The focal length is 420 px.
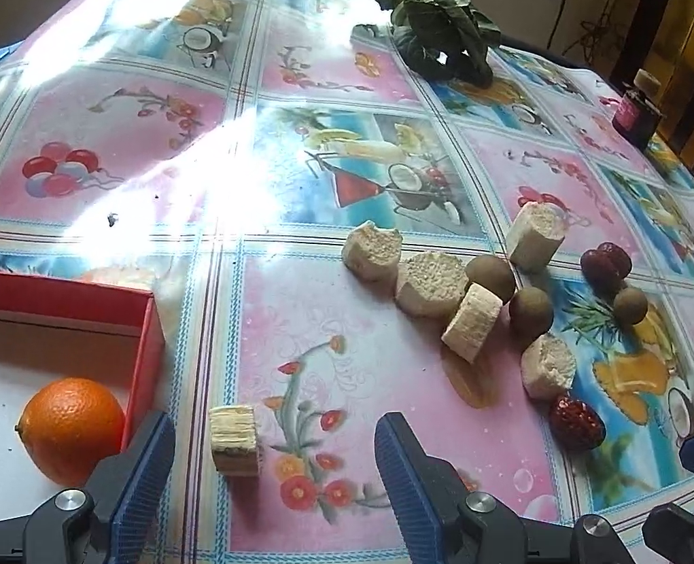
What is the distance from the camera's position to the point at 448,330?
0.163 m

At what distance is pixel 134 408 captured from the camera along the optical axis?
10.6cm

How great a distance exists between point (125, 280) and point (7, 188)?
0.103 metres

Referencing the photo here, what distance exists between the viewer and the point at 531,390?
0.164 meters

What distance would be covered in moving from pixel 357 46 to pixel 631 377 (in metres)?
0.364

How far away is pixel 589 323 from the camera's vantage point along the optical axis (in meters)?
0.203

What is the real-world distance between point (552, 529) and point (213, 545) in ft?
0.329

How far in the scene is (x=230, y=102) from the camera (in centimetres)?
26.5

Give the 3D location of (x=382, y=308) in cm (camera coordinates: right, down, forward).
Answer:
(1.5, 1.1, 18.0)

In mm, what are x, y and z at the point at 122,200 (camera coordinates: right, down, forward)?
(-116, -45, 195)

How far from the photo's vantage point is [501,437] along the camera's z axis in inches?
6.01

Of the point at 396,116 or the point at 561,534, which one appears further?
the point at 396,116

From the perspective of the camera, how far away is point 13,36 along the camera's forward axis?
2.661 feet

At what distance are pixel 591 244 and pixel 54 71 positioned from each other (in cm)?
37.8

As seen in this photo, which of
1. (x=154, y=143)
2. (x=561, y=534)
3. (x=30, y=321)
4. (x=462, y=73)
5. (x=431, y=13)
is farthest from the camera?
(x=462, y=73)

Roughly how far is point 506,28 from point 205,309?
1.437 metres

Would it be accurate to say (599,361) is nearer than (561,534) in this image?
No

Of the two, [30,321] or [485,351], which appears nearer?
[30,321]

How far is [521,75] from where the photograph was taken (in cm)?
44.5

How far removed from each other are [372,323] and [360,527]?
0.083 meters

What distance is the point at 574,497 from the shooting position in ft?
0.462

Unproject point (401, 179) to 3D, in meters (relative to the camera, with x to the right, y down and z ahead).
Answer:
(0.033, -0.060, 0.240)

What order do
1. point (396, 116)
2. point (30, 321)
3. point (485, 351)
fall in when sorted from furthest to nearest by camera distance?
1. point (396, 116)
2. point (485, 351)
3. point (30, 321)
